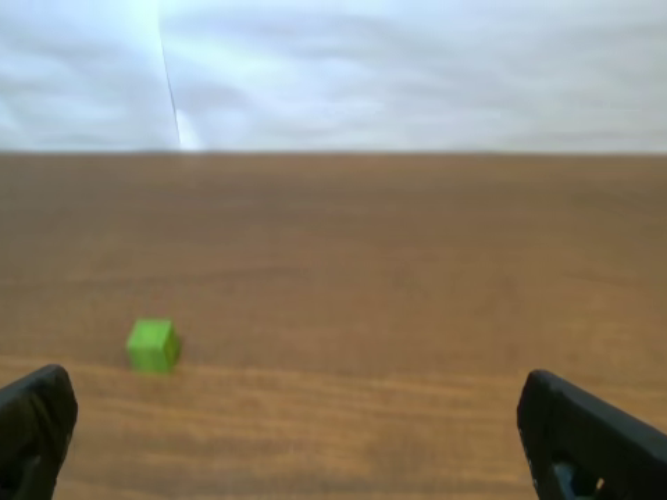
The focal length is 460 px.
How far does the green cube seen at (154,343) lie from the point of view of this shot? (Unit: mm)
312
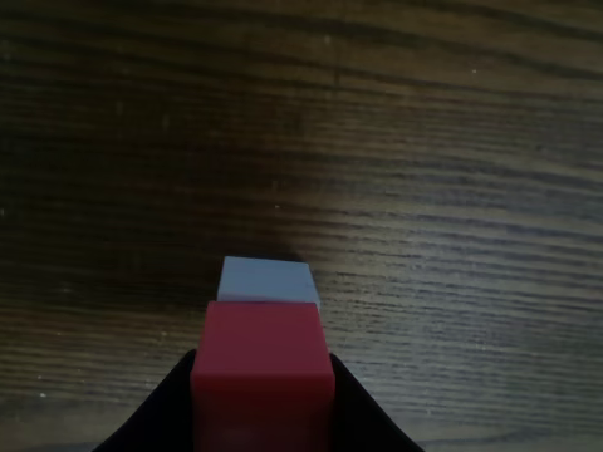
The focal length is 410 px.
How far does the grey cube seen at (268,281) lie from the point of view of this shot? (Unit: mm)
112
